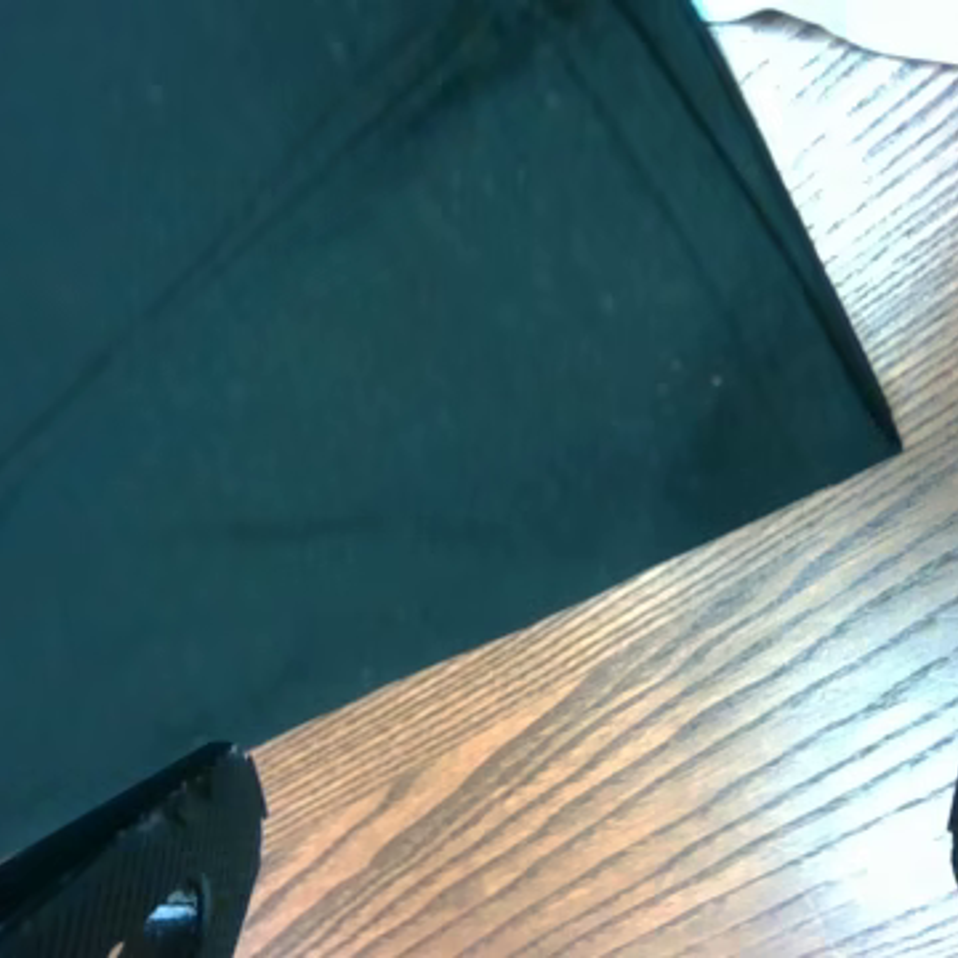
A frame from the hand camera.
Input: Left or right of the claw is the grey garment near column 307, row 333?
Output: That's left.
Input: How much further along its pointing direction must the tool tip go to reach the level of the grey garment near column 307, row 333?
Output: Around 7 inches to go.
